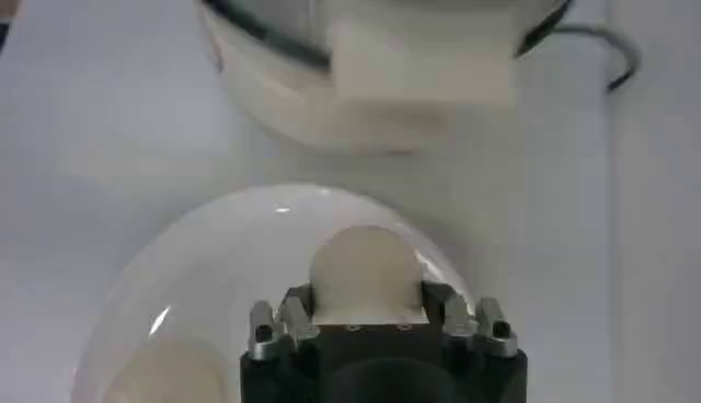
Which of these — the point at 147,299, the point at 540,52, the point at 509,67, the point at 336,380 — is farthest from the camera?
the point at 540,52

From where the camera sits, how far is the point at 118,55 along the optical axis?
0.326 metres

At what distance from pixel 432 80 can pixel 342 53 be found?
3.8 cm

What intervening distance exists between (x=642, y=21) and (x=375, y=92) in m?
0.472

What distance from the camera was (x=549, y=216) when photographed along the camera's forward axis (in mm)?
350

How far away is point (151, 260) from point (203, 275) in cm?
3.9

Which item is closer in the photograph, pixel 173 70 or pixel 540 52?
pixel 173 70

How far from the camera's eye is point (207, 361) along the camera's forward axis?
0.910 feet

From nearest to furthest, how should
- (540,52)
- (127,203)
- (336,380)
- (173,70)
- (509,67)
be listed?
(336,380), (509,67), (127,203), (173,70), (540,52)

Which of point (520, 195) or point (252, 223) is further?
point (520, 195)

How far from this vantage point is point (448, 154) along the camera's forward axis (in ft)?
1.147

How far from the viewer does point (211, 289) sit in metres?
0.287

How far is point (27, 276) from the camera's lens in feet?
0.909

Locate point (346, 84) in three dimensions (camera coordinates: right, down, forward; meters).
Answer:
(-0.003, -0.049, 0.143)

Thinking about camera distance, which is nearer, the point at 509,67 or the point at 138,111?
the point at 509,67

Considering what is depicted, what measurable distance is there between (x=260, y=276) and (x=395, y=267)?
141 mm

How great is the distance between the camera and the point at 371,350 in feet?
0.400

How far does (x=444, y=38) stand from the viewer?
0.145m

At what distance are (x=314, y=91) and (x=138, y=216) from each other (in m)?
0.200

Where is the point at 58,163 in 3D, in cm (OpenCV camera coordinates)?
(-24.9, -3.6, 29.8)

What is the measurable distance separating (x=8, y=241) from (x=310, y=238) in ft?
0.784

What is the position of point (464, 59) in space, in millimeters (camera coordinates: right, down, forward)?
(46, -61, 147)

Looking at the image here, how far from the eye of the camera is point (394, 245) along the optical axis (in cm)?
20.6
